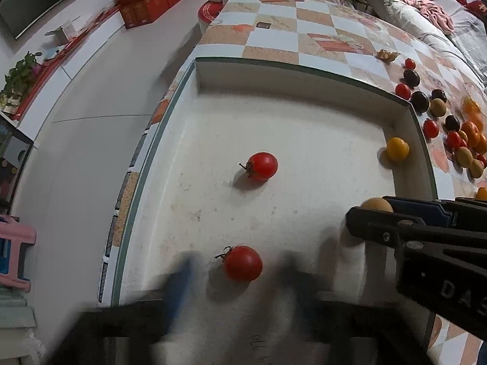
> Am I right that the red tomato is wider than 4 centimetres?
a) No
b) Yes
a
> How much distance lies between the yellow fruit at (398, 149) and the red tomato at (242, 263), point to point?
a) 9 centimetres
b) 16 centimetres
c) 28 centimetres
b
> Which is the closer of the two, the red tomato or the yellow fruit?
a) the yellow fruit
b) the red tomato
b
